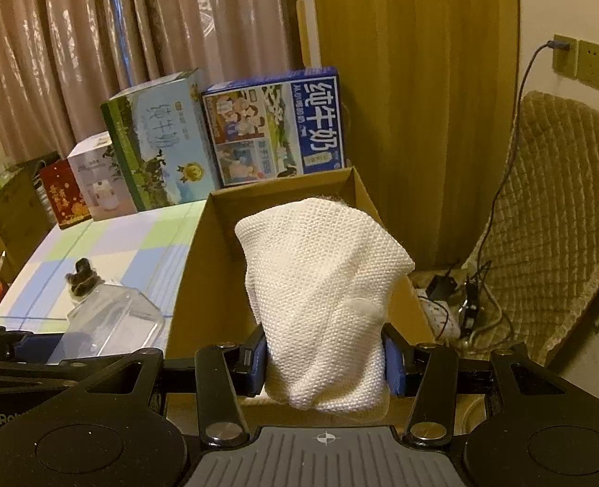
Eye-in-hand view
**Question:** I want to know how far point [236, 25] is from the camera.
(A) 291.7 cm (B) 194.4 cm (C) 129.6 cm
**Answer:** (C) 129.6 cm

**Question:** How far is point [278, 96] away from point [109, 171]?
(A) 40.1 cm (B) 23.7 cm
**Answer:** (A) 40.1 cm

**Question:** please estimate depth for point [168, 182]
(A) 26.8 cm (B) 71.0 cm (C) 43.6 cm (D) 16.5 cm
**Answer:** (B) 71.0 cm

